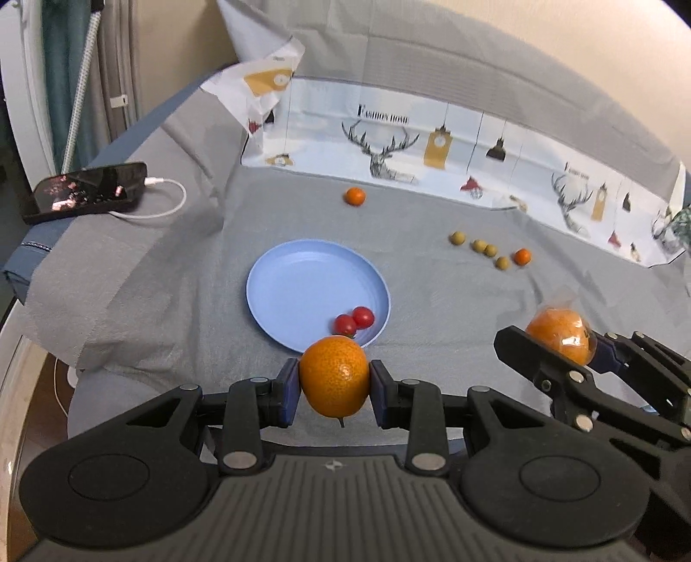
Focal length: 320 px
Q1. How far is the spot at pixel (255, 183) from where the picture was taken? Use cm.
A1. approximately 59.1 cm

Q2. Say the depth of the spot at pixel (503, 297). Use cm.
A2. approximately 51.6 cm

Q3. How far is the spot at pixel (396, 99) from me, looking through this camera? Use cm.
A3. approximately 65.0 cm

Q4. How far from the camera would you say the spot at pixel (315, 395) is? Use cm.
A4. approximately 12.4 cm

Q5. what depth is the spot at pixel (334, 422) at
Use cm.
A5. approximately 34.8 cm

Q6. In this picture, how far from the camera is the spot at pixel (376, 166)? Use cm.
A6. approximately 71.4 cm

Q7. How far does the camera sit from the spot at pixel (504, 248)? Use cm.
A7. approximately 60.8 cm

